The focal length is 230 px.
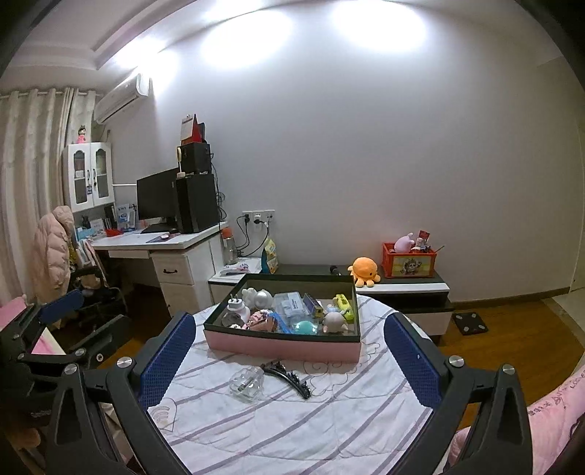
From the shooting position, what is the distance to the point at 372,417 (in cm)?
21.8

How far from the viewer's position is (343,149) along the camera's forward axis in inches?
49.85

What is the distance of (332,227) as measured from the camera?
4.712 ft

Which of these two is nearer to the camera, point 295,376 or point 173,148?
point 295,376

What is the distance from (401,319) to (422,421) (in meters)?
0.242

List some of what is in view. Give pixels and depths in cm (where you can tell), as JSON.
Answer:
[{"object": "clear glass bottle", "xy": [247, 382]}, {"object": "black toothed hair clip", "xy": [287, 377], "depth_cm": 30.2}, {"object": "red toy crate", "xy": [410, 261], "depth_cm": 118.0}, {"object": "round striped table", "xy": [329, 420], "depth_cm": 22.6}, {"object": "white desk", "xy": [172, 245], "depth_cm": 112.1}, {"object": "pink box", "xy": [282, 347], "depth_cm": 34.4}]

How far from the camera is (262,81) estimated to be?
121.7 cm

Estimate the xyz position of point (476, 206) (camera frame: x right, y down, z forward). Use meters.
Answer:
(1.319, -0.303, 1.141)

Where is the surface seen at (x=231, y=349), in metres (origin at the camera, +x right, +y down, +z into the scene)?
(-0.102, 0.180, 0.371)

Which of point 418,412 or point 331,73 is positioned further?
point 331,73

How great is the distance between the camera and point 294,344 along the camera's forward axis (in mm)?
337

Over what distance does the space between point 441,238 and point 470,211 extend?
1.027 feet

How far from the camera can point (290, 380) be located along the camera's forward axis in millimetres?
297

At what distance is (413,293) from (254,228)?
1.101m

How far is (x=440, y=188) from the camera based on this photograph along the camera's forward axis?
46.65 inches

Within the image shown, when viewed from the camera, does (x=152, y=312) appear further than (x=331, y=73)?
Yes

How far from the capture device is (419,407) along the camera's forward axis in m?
0.210

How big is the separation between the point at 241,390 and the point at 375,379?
7.91 inches
